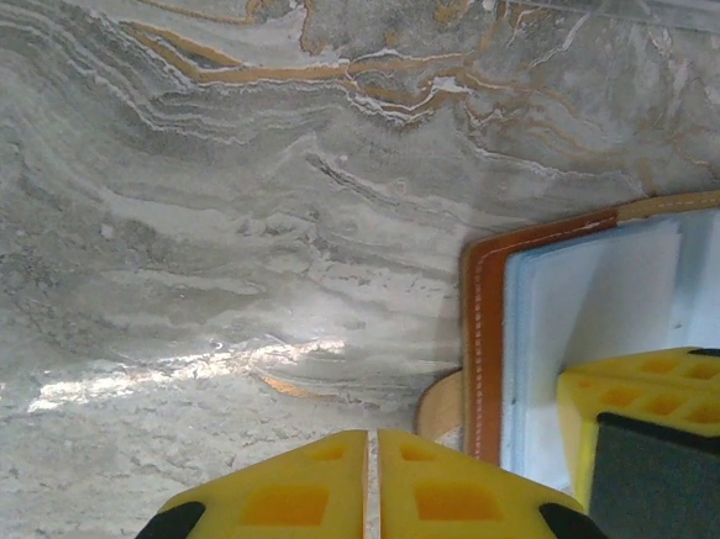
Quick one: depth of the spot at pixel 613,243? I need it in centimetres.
Roughly 15 centimetres.

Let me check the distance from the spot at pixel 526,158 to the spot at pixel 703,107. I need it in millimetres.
Around 74 millimetres.

